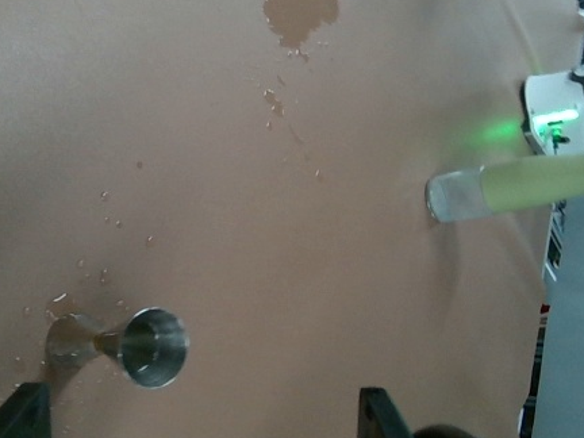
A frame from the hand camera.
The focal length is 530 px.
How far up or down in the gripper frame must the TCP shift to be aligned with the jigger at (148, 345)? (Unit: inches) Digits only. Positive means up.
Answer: -1.2
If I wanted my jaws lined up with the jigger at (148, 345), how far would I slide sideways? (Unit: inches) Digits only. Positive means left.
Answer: 1.8
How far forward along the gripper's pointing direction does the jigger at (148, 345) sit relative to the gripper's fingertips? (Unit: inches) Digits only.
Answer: 6.0
